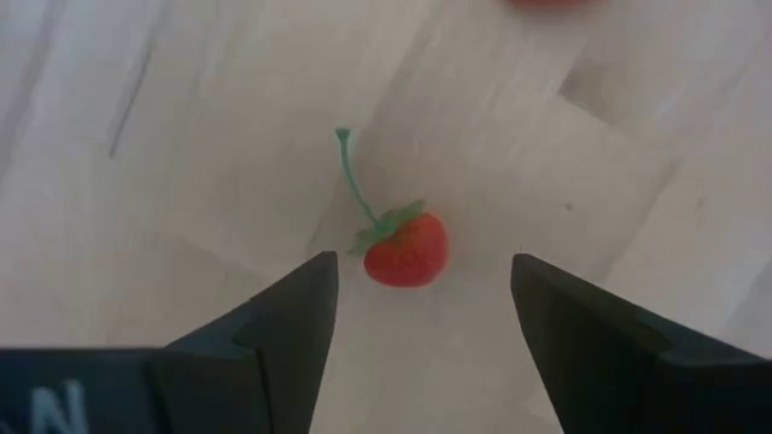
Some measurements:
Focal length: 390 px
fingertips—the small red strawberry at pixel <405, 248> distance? The small red strawberry at pixel <405, 248> is located 1.4 cm from the end effector's fingertips.
